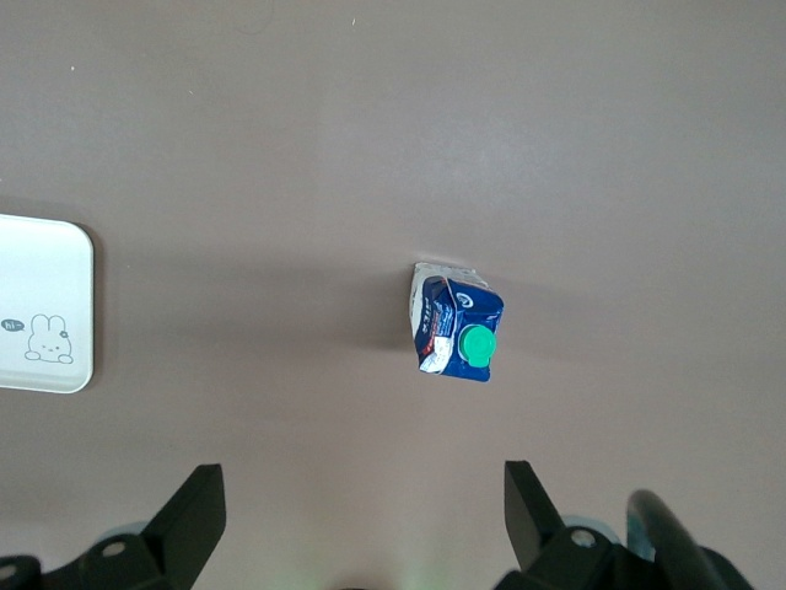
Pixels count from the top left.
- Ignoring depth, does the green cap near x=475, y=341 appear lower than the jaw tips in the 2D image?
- nope
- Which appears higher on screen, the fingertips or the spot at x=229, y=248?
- the spot at x=229, y=248
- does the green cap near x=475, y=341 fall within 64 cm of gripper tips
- yep
